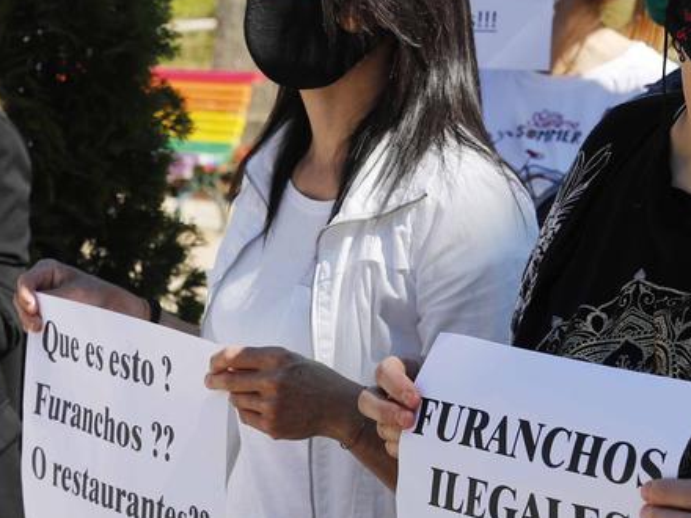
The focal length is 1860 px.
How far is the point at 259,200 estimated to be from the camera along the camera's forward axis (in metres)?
2.70

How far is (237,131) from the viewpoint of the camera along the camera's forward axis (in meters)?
11.0

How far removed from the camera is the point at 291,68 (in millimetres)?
2545

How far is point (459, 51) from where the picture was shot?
2.62 meters

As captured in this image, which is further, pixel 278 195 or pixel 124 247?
pixel 124 247

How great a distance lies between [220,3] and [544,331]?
10.8m

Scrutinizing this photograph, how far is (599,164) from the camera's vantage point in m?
2.16

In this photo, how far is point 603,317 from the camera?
6.51ft

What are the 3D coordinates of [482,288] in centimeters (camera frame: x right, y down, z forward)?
(18, 4, 244)

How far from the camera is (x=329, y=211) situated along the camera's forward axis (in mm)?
2554

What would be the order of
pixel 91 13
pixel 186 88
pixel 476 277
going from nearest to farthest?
pixel 476 277 < pixel 91 13 < pixel 186 88

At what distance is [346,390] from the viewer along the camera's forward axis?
87.9 inches

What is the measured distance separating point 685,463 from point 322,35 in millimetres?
921

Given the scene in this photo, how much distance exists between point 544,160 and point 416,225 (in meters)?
2.13

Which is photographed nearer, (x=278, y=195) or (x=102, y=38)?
(x=278, y=195)

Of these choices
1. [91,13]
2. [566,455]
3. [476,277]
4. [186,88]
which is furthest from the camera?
[186,88]

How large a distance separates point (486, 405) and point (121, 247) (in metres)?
2.26

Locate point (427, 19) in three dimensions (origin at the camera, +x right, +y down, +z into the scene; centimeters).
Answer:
(11, -32, 257)

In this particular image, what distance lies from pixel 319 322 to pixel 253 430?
0.20 m

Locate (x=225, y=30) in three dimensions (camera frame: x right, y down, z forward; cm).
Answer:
(-83, -158, 1297)

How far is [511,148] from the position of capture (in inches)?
184

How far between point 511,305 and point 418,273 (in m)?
0.13

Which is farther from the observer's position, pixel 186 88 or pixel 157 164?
pixel 186 88
